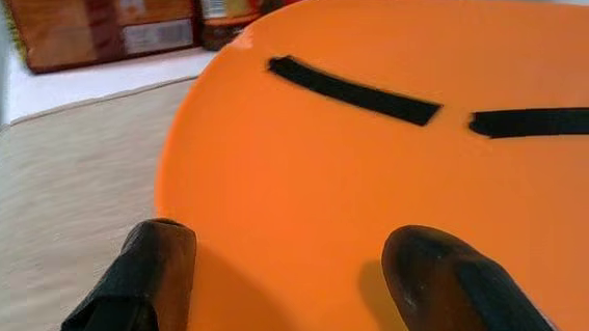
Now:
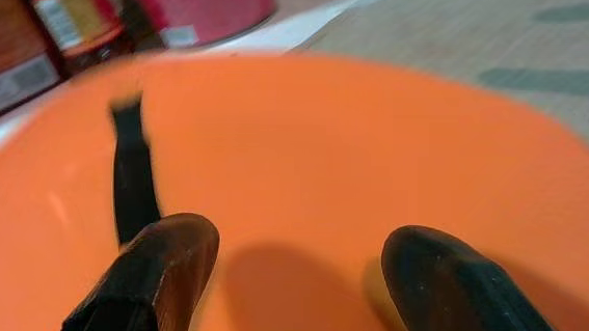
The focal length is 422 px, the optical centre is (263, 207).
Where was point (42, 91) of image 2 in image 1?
[175, 49]
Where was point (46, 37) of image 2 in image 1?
[196, 6]
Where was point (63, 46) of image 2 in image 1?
[209, 15]
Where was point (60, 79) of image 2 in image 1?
[193, 44]
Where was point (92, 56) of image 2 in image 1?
[227, 31]
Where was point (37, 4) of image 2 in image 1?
out of view
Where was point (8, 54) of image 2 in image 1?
[162, 10]
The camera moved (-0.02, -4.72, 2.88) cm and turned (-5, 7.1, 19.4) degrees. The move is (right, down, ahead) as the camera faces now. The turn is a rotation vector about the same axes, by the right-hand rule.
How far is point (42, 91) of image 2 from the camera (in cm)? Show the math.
Same point in image 1: (175, 49)
Lens distortion: small
Without the rotation = (175, 49) rotated by (5, -7.1, -19.4) degrees = (57, 49)
Disparity in y = 49 − 91 = -42 px
Pixels from centre = 49 − 207 = -158 px
Depth = (focal length × move down − pixels from centre × move ahead) ÷ disparity = (422 × (-4.72) − (-158) × 2.88) ÷ (-42) = (-1991.84 − (-455.04)) ÷ (-42) = -1536.8 ÷ (-42) = 36.6 cm
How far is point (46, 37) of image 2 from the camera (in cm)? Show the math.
Same point in image 1: (196, 6)
Lens distortion: small
Without the rotation = (196, 6) rotated by (5, -7.1, -19.4) degrees = (62, -3)
Disparity in y = -3 − 37 = -40 px
Pixels from centre = -3 − 207 = -210 px
Depth = (focal length × move down − pixels from centre × move ahead) ÷ disparity = (422 × (-4.72) − (-210) × 2.88) ÷ (-40) = (-1991.84 − (-604.8)) ÷ (-40) = -1387.04 ÷ (-40) = 34.7 cm
